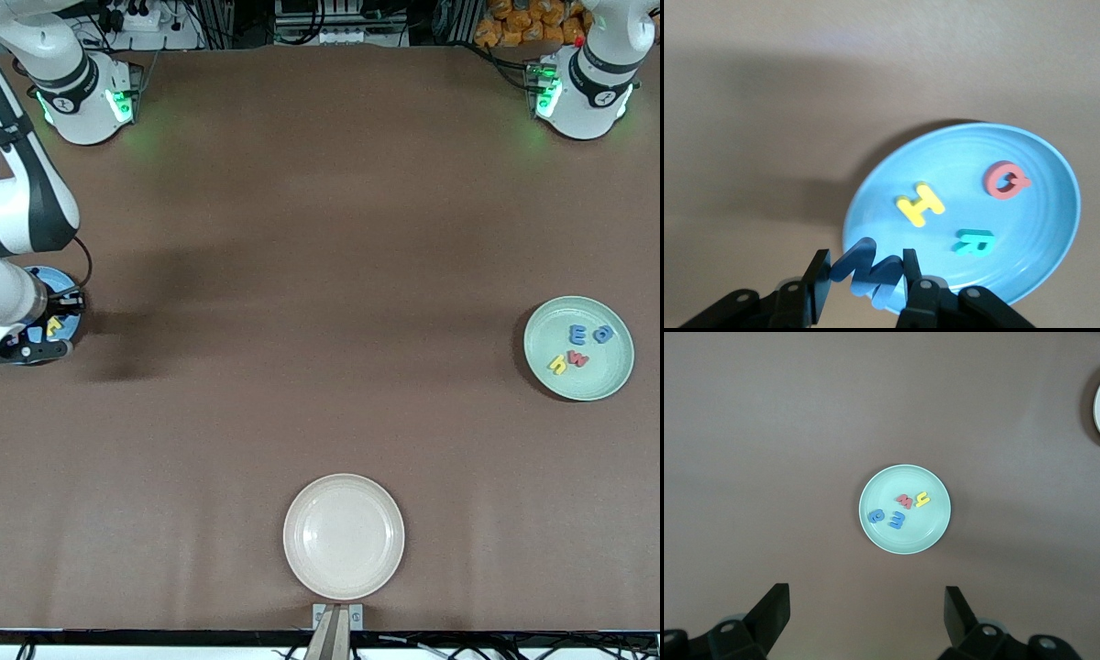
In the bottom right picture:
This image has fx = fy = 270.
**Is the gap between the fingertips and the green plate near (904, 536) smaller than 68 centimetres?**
yes

